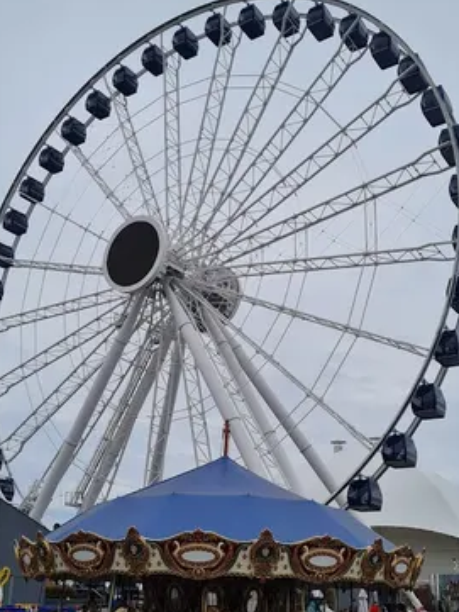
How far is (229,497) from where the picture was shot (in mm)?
16847

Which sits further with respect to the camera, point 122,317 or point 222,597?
point 122,317

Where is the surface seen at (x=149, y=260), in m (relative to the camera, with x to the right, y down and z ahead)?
(-2.40, -1.36, 25.75)

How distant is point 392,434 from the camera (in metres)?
24.6

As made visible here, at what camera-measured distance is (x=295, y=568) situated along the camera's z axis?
15.4 meters

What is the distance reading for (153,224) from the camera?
86.0 feet

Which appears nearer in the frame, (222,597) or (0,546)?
(222,597)

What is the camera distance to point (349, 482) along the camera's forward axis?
25515mm

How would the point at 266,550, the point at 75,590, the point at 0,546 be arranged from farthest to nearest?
the point at 0,546 > the point at 75,590 > the point at 266,550

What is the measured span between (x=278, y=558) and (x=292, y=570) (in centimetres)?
40

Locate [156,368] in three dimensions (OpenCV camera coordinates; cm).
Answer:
(-224, 193, 2602)

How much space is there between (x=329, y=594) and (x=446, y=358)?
747 cm

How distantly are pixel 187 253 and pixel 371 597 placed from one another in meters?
12.1

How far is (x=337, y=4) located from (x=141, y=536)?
1861 centimetres

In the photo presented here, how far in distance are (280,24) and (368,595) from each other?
60.1 ft

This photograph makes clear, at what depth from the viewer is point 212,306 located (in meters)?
25.8

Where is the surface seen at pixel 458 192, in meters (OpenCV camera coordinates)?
(6.63, -3.27, 24.92)

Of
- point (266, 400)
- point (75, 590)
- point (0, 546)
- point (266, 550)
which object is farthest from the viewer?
point (0, 546)

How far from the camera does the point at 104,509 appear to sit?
57.1 ft

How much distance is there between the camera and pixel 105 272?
26667 millimetres

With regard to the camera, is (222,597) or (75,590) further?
(75,590)

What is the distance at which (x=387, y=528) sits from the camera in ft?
188

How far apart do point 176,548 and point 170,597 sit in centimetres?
258
